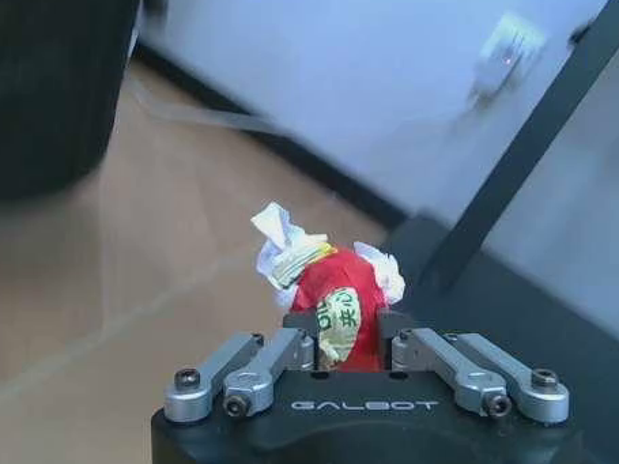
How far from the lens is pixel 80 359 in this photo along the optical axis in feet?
1.471

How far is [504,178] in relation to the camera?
0.642 meters

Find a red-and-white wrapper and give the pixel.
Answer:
(329, 280)

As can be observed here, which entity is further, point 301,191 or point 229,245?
point 301,191

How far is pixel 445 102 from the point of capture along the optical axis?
92.7 cm

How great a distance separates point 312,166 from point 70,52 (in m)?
0.703

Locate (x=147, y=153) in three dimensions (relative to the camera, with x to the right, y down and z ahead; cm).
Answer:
(-25.0, -12.3, 82.1)

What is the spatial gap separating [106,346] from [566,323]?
0.675 metres

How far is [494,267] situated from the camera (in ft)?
2.869

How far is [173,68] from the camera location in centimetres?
110.2

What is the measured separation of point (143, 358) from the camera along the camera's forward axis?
482mm

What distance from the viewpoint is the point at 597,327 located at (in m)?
0.875

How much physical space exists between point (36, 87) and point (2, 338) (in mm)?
201

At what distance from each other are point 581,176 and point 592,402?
1.317 ft

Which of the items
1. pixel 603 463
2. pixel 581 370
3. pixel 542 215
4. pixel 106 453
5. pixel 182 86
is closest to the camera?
pixel 106 453

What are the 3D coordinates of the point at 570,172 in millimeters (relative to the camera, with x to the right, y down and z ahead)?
(442, -101, 883)

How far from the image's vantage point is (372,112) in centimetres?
97.9

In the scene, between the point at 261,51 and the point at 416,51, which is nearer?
the point at 416,51
